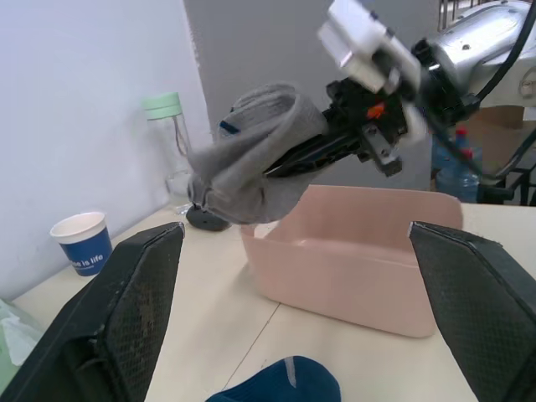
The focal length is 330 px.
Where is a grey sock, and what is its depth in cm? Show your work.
Position in the image: (274, 116)
Opposite edges: (213, 212), (312, 102)
Size in the image = sqrt((312 - 213)**2 + (212 - 102)**2) = 148 px
Real size ~ 10.5 cm
Depth = focal length * real size / size in the image = 330 * 10.5 / 148 = 23.4 cm
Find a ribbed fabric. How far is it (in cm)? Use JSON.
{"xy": [270, 385], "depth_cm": 29.9}
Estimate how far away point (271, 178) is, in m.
0.251
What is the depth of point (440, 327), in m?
0.085
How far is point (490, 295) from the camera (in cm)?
6.6
